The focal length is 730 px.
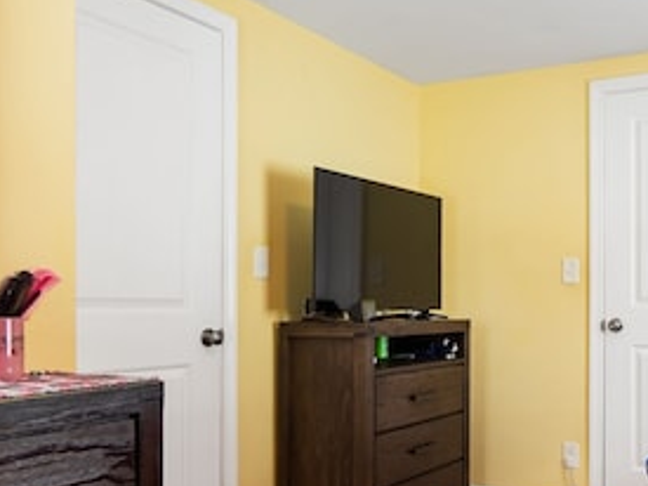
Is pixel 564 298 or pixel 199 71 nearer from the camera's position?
pixel 199 71

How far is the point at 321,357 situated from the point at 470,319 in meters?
1.06

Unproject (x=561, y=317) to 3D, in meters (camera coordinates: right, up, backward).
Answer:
(1.19, -0.37, -3.45)

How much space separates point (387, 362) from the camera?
300 centimetres

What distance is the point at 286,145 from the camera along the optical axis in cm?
317

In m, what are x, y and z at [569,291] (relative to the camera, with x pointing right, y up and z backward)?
(1.22, -0.24, -3.45)

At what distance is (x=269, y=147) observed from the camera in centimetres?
308

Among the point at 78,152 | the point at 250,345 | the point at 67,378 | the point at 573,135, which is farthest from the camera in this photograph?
the point at 573,135

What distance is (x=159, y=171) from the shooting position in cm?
266

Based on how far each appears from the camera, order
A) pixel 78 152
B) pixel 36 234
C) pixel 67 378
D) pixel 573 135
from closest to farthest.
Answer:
1. pixel 67 378
2. pixel 36 234
3. pixel 78 152
4. pixel 573 135

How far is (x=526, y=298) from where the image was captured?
3581mm

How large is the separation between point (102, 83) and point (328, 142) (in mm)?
1125

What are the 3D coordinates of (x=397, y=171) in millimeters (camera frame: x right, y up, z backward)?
(399, 367, -3833)

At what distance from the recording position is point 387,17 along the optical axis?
3106mm

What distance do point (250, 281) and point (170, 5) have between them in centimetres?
101

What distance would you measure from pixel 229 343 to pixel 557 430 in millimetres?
1700

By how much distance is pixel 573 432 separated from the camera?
11.1 ft

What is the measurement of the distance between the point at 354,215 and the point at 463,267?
99 centimetres

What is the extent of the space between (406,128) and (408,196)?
642mm

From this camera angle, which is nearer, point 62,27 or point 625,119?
point 62,27

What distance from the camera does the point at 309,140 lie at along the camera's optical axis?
10.8ft

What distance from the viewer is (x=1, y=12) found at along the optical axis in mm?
1818
